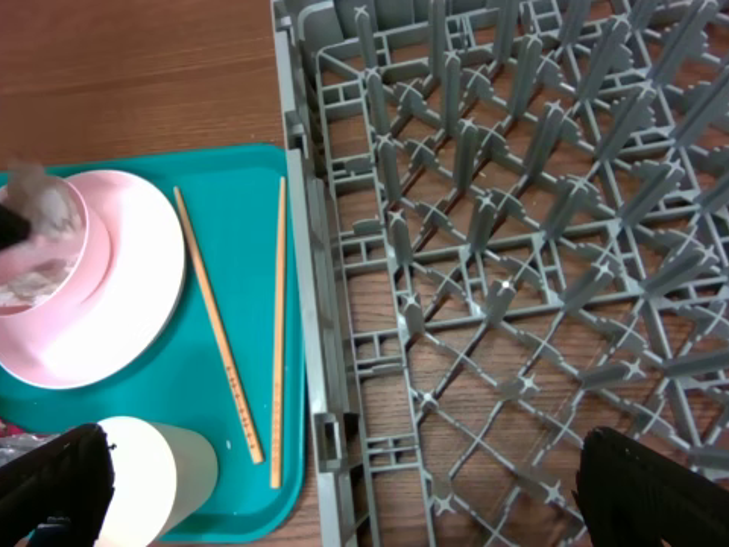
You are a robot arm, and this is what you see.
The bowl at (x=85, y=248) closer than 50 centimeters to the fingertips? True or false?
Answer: true
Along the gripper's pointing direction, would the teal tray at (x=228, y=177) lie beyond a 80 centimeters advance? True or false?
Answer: false
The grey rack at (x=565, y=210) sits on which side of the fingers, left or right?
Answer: For alignment with the grey rack at (x=565, y=210), the direction of travel is right.
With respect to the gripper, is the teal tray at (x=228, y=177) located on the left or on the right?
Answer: The teal tray at (x=228, y=177) is positioned to the gripper's left.
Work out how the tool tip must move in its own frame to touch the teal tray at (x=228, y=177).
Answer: The fingertips will meet the teal tray at (x=228, y=177) after a gripper-frame move of 102 millimeters to the left, 32 millimeters down and 351 millimeters forward.
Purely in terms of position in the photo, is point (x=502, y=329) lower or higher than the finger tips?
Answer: In the photo, point (x=502, y=329) appears higher than the finger tips.
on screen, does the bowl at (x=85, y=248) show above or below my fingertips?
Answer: In the photo, the bowl at (x=85, y=248) is above the fingertips.
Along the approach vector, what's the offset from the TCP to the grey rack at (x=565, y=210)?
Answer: The fingertips would come level with the grey rack at (x=565, y=210) after a forward move of 216 millimeters.
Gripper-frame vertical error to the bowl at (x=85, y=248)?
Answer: The TCP, moving up or down in the gripper frame to center on the bowl at (x=85, y=248), needs to go 69 millimeters down.
